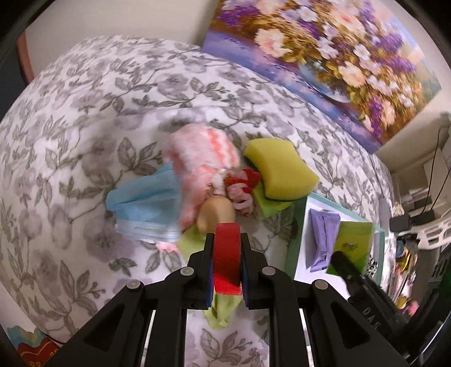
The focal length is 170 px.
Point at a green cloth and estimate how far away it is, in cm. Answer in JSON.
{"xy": [223, 309], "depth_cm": 16.9}
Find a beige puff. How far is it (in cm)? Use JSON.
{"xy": [217, 214], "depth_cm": 17.9}
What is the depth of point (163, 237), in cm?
15.2
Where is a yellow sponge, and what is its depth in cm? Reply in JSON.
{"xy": [279, 169], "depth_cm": 20.1}
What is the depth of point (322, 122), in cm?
36.0
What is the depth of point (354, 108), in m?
0.324
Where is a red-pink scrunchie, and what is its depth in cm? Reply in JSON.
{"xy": [242, 186], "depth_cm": 20.0}
